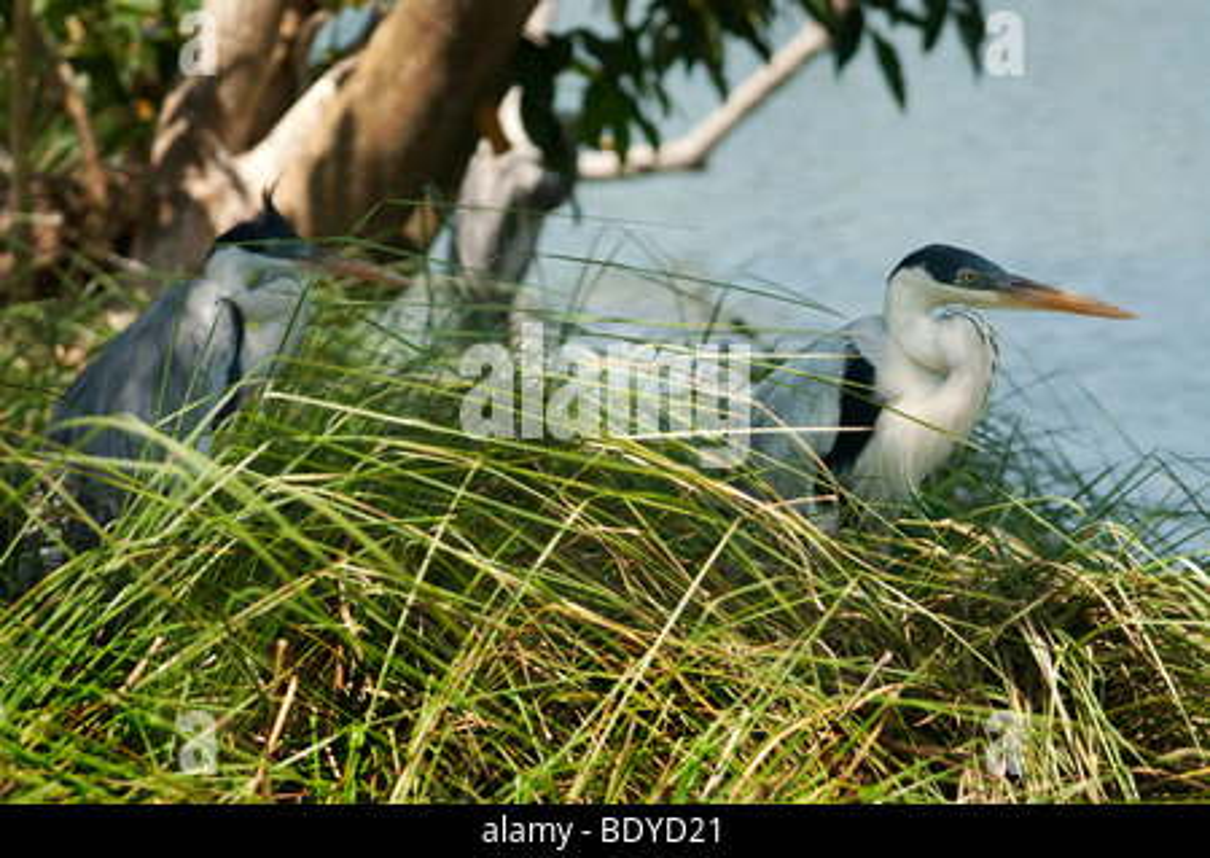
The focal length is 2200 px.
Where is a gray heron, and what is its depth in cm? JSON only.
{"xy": [894, 383], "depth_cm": 199.7}
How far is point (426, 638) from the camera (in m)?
1.72
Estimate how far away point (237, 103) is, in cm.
289.3
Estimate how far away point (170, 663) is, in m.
1.64
